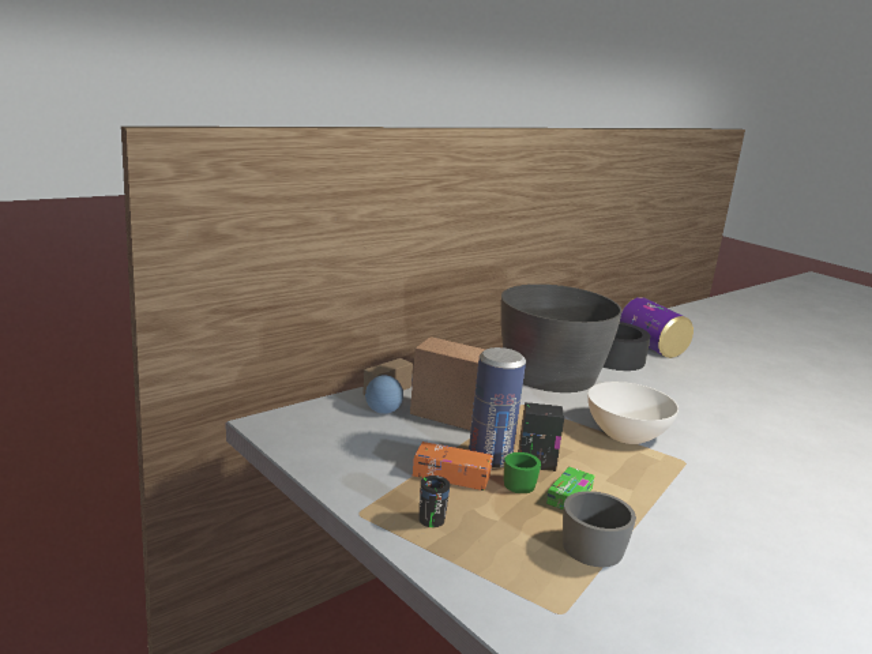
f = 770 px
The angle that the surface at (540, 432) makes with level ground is 90 deg.
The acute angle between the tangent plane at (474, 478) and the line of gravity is 0 deg.
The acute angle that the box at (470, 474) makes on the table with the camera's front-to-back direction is 78 deg.
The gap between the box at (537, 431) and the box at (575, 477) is 2.0cm.
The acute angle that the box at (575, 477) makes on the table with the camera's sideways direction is 60 deg.
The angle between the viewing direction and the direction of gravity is 70 deg.
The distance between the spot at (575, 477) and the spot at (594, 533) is 13.7cm.
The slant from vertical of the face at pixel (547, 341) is 8 deg.
